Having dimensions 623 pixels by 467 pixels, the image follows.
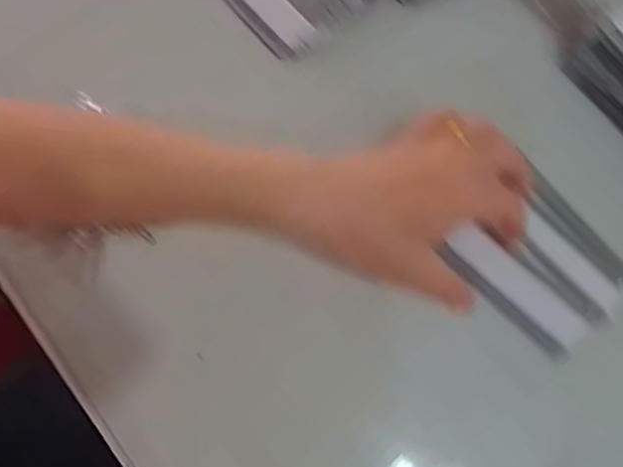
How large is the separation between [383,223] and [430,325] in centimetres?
7.8

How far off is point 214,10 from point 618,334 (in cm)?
54.8

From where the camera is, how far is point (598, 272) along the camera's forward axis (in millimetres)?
388

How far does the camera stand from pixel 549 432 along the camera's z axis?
14.15 inches

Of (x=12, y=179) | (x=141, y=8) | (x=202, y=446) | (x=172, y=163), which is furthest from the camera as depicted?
(x=141, y=8)

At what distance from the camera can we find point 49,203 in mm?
277

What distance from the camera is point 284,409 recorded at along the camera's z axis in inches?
13.75

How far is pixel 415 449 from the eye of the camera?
35.9 cm

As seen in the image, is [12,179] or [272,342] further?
[272,342]

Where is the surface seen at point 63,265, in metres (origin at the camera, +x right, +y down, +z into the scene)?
(-0.149, 0.019, 0.353)

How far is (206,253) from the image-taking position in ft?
1.210

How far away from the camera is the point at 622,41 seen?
406 millimetres

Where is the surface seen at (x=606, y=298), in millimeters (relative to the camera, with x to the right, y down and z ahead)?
(189, 41, 377)

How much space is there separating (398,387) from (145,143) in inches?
8.12

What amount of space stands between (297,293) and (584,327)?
0.593ft

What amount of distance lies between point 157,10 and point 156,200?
399 mm

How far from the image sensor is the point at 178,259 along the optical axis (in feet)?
1.204

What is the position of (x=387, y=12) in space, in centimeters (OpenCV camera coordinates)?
(5.5, -16.2, 42.2)

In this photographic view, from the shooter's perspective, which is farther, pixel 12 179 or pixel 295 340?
pixel 295 340

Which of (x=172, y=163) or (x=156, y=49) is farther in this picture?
(x=156, y=49)

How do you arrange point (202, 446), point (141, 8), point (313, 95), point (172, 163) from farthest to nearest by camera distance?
point (141, 8) → point (313, 95) → point (202, 446) → point (172, 163)

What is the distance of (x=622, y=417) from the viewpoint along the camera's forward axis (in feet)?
1.767

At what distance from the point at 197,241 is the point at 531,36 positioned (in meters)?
0.282
